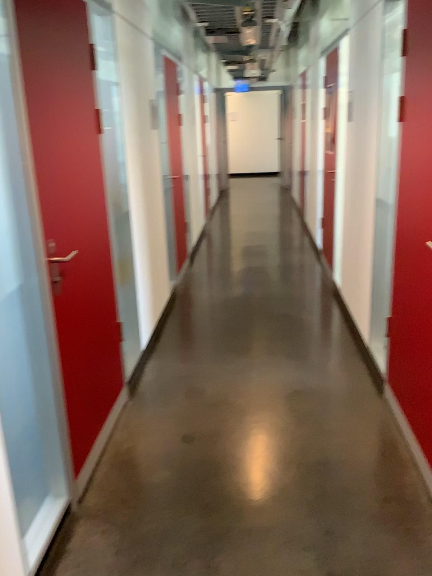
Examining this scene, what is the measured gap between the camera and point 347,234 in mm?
4508

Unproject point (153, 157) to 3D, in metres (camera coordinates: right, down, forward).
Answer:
(-0.46, -0.96, 4.21)

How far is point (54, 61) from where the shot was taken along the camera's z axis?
2208mm

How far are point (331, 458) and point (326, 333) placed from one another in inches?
64.7

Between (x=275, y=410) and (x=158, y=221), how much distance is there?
1839 mm

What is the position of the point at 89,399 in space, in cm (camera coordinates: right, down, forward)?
(-58, 51, 261)

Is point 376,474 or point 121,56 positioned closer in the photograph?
point 376,474

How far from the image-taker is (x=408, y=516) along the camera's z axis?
227 cm

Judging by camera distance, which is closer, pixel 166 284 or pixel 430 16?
pixel 430 16

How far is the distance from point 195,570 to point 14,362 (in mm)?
992

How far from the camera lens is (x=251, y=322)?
4569 millimetres

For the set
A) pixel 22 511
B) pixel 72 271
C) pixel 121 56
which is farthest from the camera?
pixel 121 56

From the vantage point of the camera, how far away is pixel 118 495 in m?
2.49

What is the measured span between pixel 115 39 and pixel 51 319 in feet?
5.67

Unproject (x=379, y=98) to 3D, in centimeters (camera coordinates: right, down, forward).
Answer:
(96, -112, 335)

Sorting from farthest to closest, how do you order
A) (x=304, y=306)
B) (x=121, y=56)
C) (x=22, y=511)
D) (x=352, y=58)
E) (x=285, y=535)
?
(x=304, y=306) → (x=352, y=58) → (x=121, y=56) → (x=285, y=535) → (x=22, y=511)

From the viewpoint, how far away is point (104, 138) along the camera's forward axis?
2.90 metres

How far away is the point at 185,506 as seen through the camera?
2.41 m

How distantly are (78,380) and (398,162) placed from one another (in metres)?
1.74

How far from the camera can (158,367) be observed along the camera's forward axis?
3810mm

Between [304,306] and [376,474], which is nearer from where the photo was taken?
[376,474]

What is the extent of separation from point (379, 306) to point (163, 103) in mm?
2476

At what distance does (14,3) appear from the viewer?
191 cm
